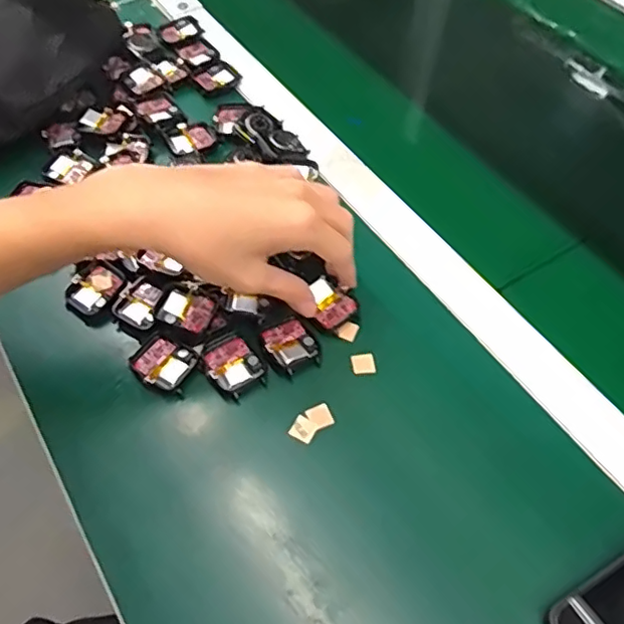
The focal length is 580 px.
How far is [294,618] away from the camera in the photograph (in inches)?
12.84

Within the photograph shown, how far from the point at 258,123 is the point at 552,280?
1.822 ft

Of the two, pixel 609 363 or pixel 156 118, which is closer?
pixel 156 118

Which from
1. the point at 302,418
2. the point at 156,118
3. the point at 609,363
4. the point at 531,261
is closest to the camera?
the point at 302,418

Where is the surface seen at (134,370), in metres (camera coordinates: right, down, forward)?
(-0.127, 0.042, 0.406)

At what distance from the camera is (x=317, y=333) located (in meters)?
0.425

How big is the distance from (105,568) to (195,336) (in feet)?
0.533

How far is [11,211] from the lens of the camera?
1.106 feet

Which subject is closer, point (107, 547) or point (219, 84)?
point (107, 547)

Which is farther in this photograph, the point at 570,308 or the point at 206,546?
the point at 570,308

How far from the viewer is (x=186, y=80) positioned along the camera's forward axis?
0.586 m

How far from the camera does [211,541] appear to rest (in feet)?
1.142

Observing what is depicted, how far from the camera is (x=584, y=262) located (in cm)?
86.2

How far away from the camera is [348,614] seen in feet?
1.069

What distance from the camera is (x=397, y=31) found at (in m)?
1.773

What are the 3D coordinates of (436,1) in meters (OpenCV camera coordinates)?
(0.197, -0.492, 0.956)

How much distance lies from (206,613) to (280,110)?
43.8cm

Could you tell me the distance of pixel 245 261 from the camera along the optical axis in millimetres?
364

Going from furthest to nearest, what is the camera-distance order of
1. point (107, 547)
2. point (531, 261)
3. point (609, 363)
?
point (531, 261)
point (609, 363)
point (107, 547)

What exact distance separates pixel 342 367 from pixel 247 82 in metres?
0.333

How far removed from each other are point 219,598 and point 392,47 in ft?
5.845

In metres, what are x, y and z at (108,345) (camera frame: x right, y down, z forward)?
(-0.151, 0.025, 0.424)

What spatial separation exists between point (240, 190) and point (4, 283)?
160 mm
